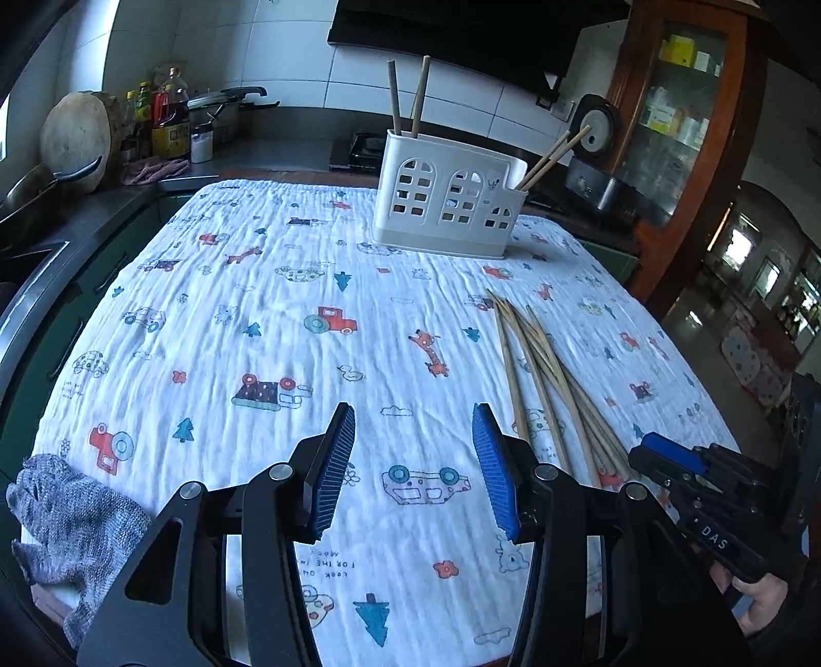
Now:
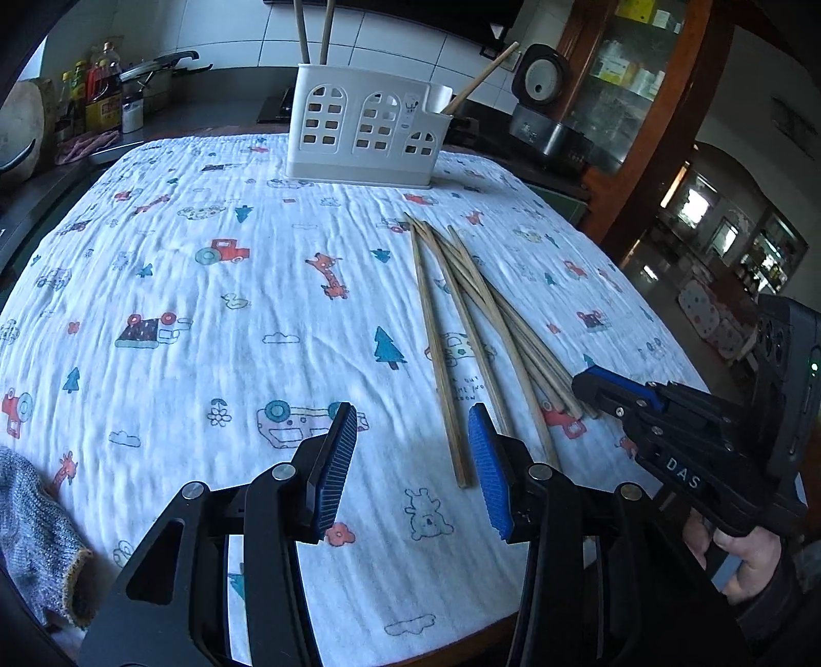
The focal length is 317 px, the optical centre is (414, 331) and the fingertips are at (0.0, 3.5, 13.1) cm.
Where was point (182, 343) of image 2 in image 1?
[306, 409]
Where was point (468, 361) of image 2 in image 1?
[545, 433]
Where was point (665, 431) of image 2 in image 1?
[703, 503]
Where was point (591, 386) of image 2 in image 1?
[644, 460]
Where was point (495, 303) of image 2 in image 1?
[565, 381]
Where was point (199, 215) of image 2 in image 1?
[299, 277]
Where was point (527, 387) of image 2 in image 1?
[588, 455]
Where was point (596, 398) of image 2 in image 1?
[647, 470]
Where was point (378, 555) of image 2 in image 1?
[474, 585]
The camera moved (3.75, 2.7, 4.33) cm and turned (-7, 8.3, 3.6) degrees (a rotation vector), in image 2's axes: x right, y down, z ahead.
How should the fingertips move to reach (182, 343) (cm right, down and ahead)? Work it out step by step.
In image 1: (306, 409)
Lens distortion: too large to triangulate
Depth ≈ 15.0 cm
Right of the camera ≈ -13.6 cm
Down from the camera ≈ 0.7 cm
Offset = (right, down, depth) - fingertips = (-13.6, 0.7, 15.0) - (0.0, 3.5, 13.1) = (-13.6, -2.8, 1.9) cm
If I closed now, would that point be between the fingertips? no
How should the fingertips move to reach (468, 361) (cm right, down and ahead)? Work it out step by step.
In image 1: (545, 433)
Lens distortion: too large to triangulate
Depth ≈ 20.4 cm
Right of the camera = (x - centre x) * depth / focal length = (468 - 414) * 20.4 / 317 = 3.5 cm
Down from the camera = (y - centre y) * depth / focal length = (361 - 331) * 20.4 / 317 = 1.9 cm
Offset = (right, down, depth) - fingertips = (3.5, 1.9, 20.4) - (0.0, 3.5, 13.1) = (3.5, -1.6, 7.3) cm
If I closed now, would that point be between the fingertips? no
